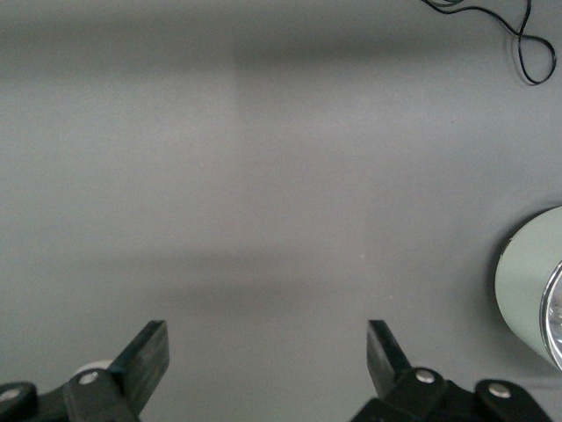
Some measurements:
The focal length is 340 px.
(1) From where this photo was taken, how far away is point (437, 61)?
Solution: 51 cm
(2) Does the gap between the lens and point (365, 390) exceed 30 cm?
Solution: yes
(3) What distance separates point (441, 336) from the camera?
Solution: 57 cm
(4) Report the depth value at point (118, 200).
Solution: 58 cm
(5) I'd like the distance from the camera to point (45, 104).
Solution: 57 cm
